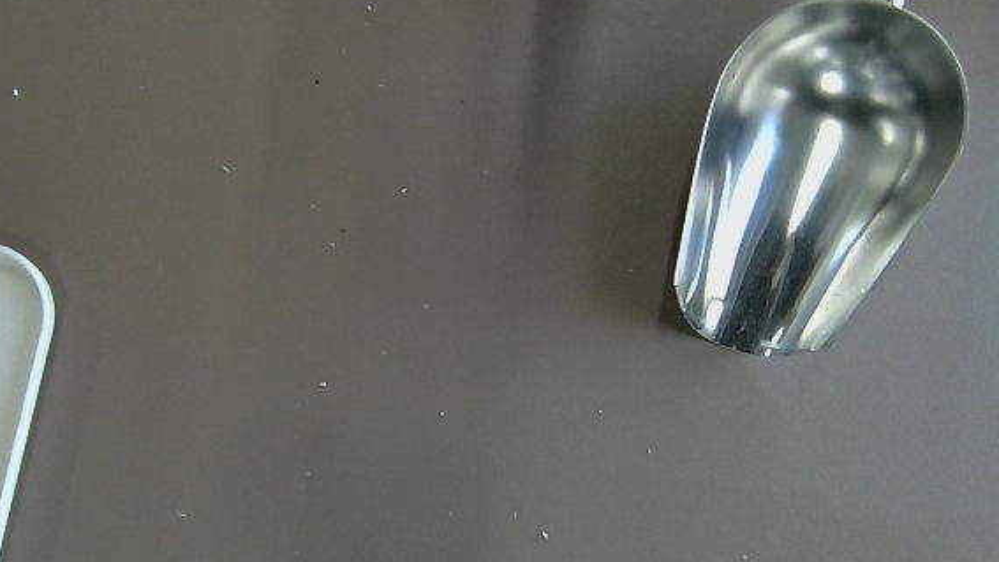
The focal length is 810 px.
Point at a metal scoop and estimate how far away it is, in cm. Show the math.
Pixel: (836, 122)
Endpoints: (739, 49), (941, 177)
Size in the image = sqrt((941 - 739)**2 + (177 - 49)**2) = 239 px
Physical size ~ 9.6 cm
Distance = focal length * physical size / size in the image = 810 * 9.6 / 239 = 32.5 cm
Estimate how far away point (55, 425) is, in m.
0.376
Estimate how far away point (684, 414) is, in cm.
35.6
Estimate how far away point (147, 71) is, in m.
0.396
